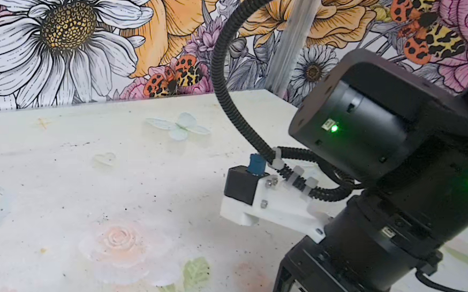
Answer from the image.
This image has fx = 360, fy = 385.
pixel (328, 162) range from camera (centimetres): 28.2
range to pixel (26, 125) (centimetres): 52.5
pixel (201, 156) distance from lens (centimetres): 60.9
